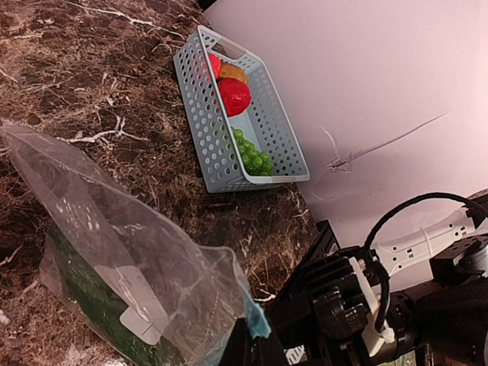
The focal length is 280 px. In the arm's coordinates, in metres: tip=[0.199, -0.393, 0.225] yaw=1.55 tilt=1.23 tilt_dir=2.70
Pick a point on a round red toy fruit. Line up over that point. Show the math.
Round red toy fruit: at (235, 94)
Where the gripper would land: (82, 324)
Error right in the picture ≈ 0.122 m
Error up in the picture ≈ 0.378 m
Picture right, in the arm's axes = (cos(yaw), sin(yaw)) = (cos(1.55), sin(1.55)) = (0.021, 1.000)
Picture up, in the arm's axes = (-sin(yaw), cos(yaw)) = (-1.000, 0.021)
Move = error right × picture right + error up × picture up = 0.122 × (0.021, 1.000) + 0.378 × (-1.000, 0.021) = (-0.375, 0.130) m
Goal = tip + move = (0.199, -0.393) + (-0.375, 0.130) = (-0.176, -0.263) m
Length of the move = √((-0.375)² + 0.130²) = 0.397 m
Lined up before moving (within 0.02 m)? 0.397 ≥ 0.02, so no
